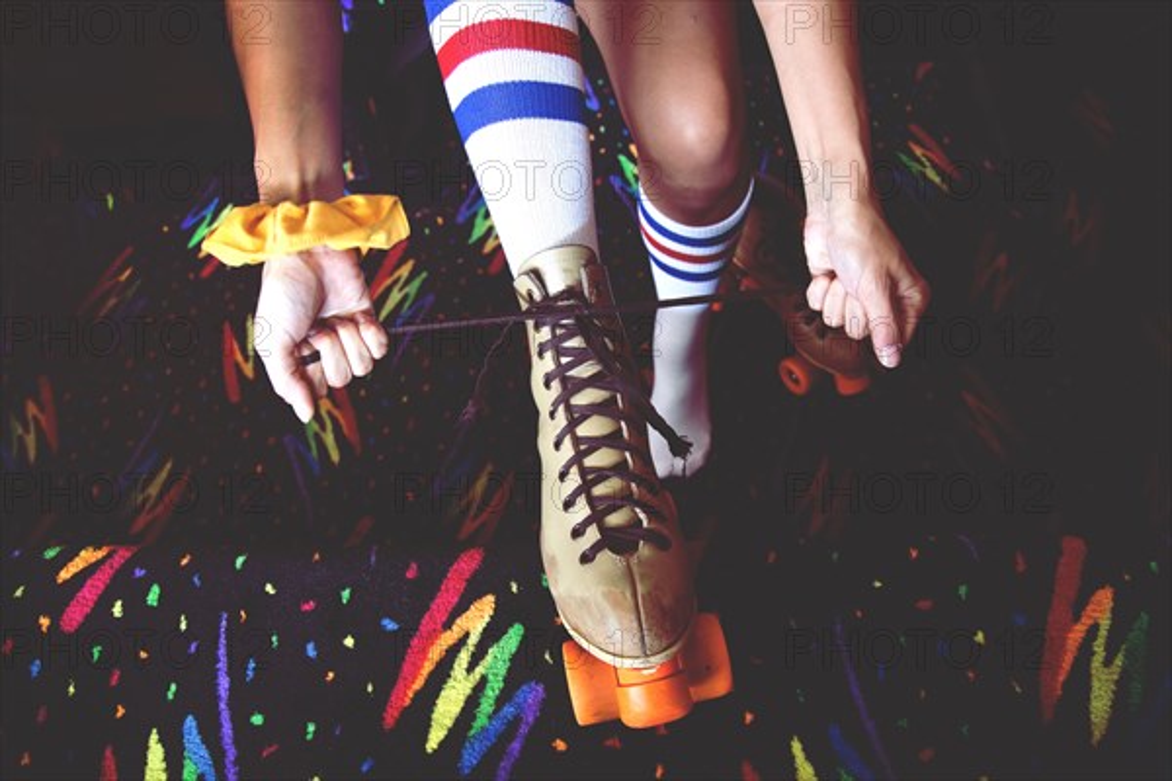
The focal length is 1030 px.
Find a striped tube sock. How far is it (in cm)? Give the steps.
Location: (682, 325)
Edges: (678, 473), (686, 227)
Size in the image = sqrt((686 - 678)**2 + (473 - 227)**2) = 246 px
Actual size ~ 19.0 cm
Distance from the camera = focal length * actual size / size in the image = 1030 * 19.0 / 246 = 79.6 cm
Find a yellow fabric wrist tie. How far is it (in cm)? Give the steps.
Location: (307, 229)
Edges: (204, 241), (405, 217)
Size in the image = sqrt((405 - 204)**2 + (241 - 217)**2) = 202 px
Actual size ~ 11.3 cm
Distance from the camera = focal length * actual size / size in the image = 1030 * 11.3 / 202 = 57.6 cm
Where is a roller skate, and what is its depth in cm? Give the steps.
Location: (612, 512)
Edges: (553, 250), (655, 723)
Size in the image = sqrt((655 - 553)**2 + (723 - 250)**2) = 484 px
Actual size ~ 28.3 cm
Distance from the camera = focal length * actual size / size in the image = 1030 * 28.3 / 484 = 60.2 cm
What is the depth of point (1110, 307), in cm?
93.0
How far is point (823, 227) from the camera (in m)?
0.629
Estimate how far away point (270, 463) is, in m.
0.879
